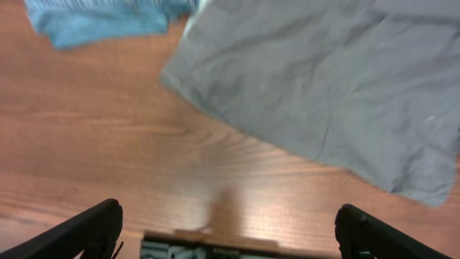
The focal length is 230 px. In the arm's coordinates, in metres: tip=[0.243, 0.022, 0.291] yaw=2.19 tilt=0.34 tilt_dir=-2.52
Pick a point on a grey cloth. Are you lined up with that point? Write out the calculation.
Grey cloth: at (326, 74)
Spot straight below the gripper: (230, 129)
Error right in the image ≈ 0.158 m
Error up in the image ≈ 0.092 m
Image right, in the arm's axes = (cos(yaw), sin(yaw)) = (cos(2.19), sin(2.19)) = (-0.580, 0.814)
Image up, in the arm's axes = (-sin(yaw), cos(yaw)) = (-0.814, -0.580)
Move = error right · image right + error up · image up = 0.158 · (-0.580, 0.814) + 0.092 · (-0.814, -0.580) = (-0.167, 0.075) m
Target = tip + move = (0.243, 0.022) + (-0.167, 0.075) = (0.076, 0.097) m
Distance to move = √((-0.167)² + 0.075²) = 0.183 m
Lined up (within 0.02 m)? 0.183 ≥ 0.02, so no
